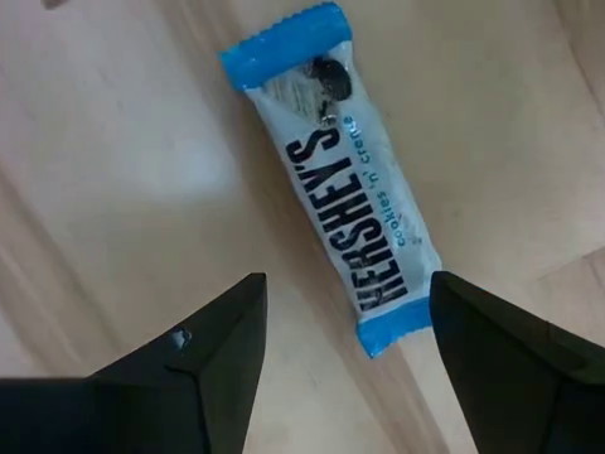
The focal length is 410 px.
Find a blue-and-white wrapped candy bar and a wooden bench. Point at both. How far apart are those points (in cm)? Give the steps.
Blue-and-white wrapped candy bar: at (342, 177), depth ≈ 10.9 cm
Wooden bench: at (72, 216), depth ≈ 11.5 cm
Gap in the image plane ≈ 7.6 cm
Depth gap = 11.5 − 10.9 = 0.6 cm
Total distance = √(gap in the image plane² + depth gap²) = √(7.6² + 0.6²) = 7.6 cm
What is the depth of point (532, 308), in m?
0.13
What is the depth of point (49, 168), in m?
0.11
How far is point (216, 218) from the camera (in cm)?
11.8
